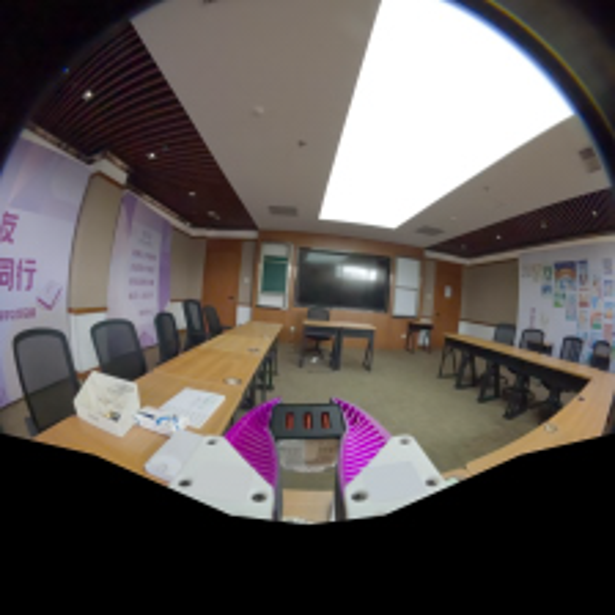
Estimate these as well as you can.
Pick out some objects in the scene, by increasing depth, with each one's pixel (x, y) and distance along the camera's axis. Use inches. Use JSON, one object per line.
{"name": "white paper sheet", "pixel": [193, 404], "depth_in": 28.9}
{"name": "black mesh office chair", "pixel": [119, 352], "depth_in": 45.5}
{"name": "black mesh office chair", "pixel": [166, 328], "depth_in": 69.6}
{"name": "black mesh office chair", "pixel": [196, 333], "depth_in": 94.0}
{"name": "black mesh office chair", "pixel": [212, 322], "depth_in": 120.6}
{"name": "purple banner", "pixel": [138, 289], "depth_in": 125.4}
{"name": "black mesh office chair", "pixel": [503, 333], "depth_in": 126.7}
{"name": "wooden desk", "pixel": [339, 330], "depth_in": 147.9}
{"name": "black mesh office chair", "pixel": [317, 314], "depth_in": 186.2}
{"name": "wooden door", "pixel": [221, 278], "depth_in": 219.9}
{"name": "large black display screen", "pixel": [325, 278], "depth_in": 221.8}
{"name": "whiteboard", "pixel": [404, 303], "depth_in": 227.6}
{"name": "wooden door", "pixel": [448, 275], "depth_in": 232.0}

